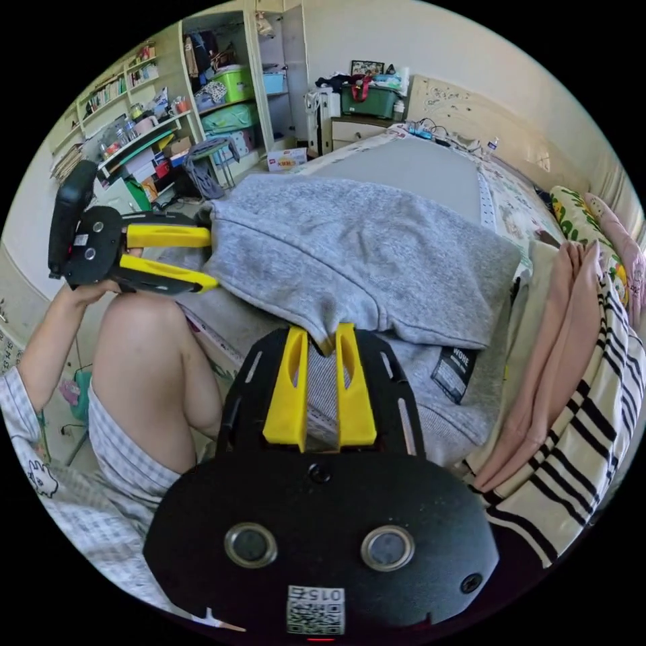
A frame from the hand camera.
I need the actual distance from the spot at pixel 430,183 to the spot at pixel 272,166, not the on-screen one. (in metres) Reply in plain English.
Answer: Best guess: 2.63 m.
I need the actual distance from the spot at pixel 277,169 to the spot at pixel 165,416, not the on-screen one. (in metres) Reply in plain English.
Answer: Best guess: 3.14 m.
From the camera, how far is the spot at pixel 165,416? (in metres) Reply in plain English.
Answer: Approximately 0.29 m.
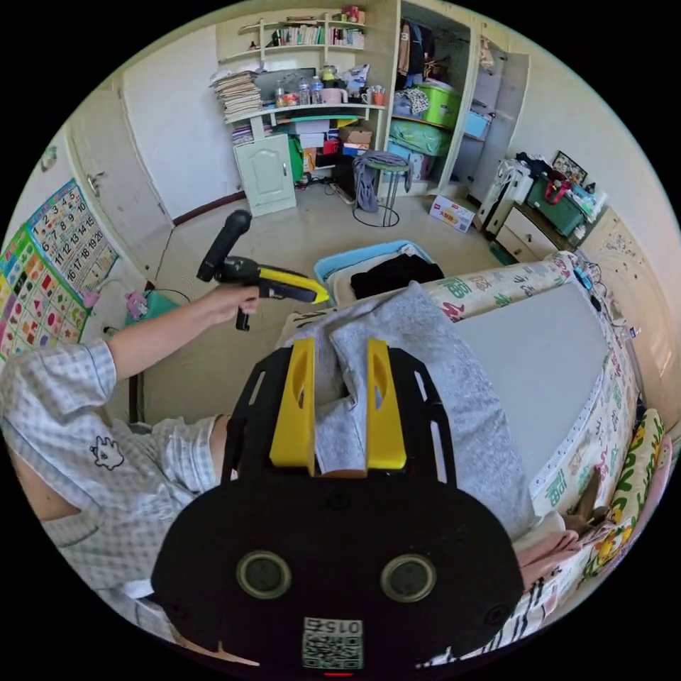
I need the actual distance from the spot at pixel 181,226 to the spot at pixel 224,183, not the on-screen one. (in metres) Reply in plain English.
Answer: Best guess: 0.93 m.
I need the actual distance from the spot at pixel 483,451 to the spot at pixel 484,362, not the on-screen one. (in metres) Reply in plain English.
Answer: Best guess: 0.30 m.
From the camera, how far is the spot at pixel 442,322? (in metres) Reply in plain English.
Answer: Approximately 0.68 m.
